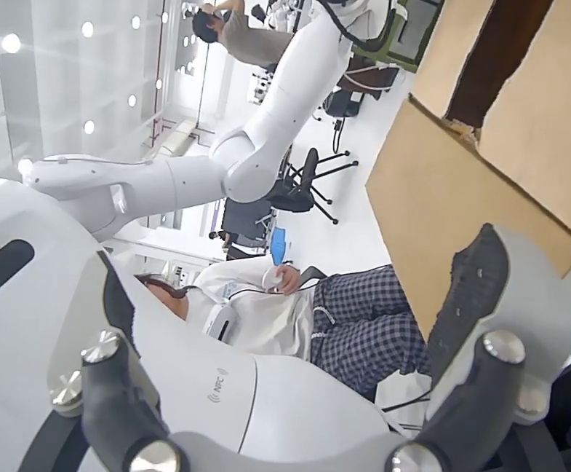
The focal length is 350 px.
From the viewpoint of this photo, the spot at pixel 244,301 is 46.4 inches away.
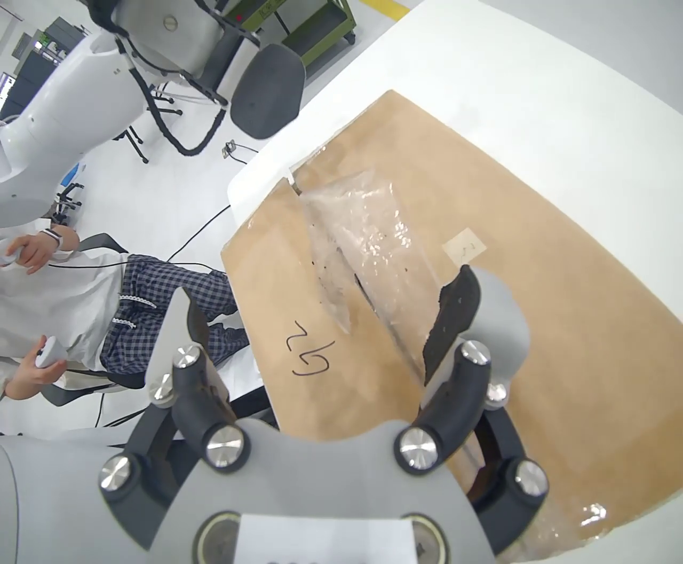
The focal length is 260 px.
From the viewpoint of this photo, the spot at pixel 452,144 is 7.0 inches away.
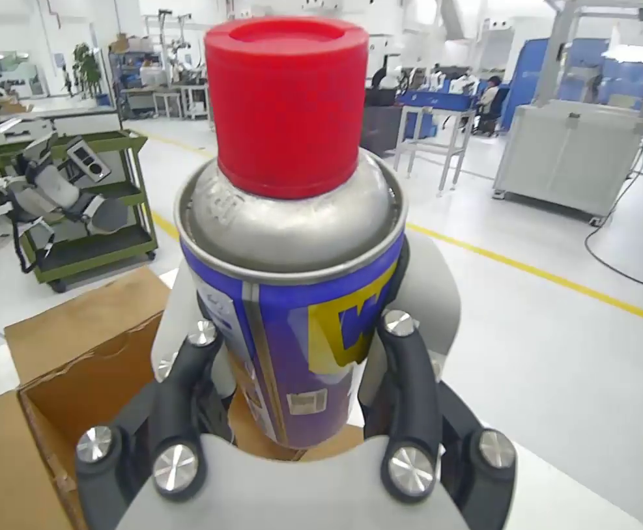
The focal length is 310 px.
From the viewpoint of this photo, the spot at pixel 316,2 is 211.0 inches away.
